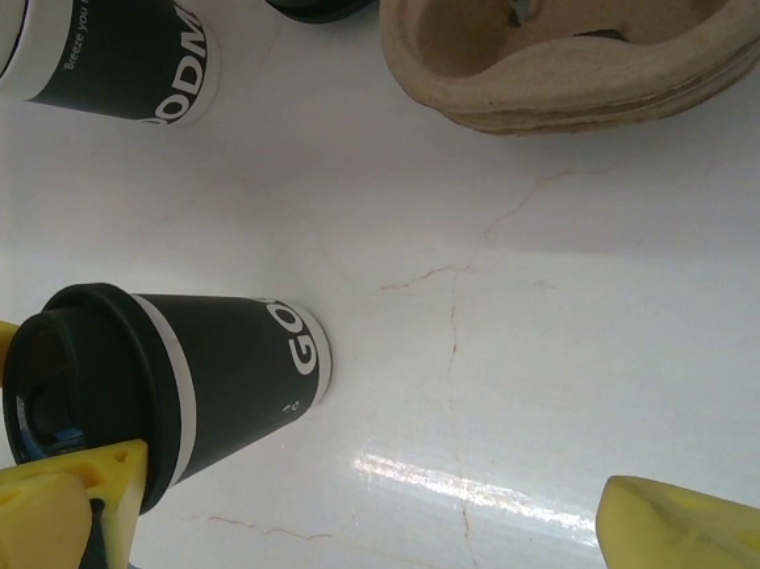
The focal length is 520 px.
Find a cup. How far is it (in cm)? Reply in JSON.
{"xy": [197, 375], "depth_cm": 17.6}
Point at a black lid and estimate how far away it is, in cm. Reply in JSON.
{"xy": [90, 381], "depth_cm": 15.4}
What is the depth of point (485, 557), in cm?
22.2
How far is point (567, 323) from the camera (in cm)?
19.8
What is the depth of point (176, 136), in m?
0.320
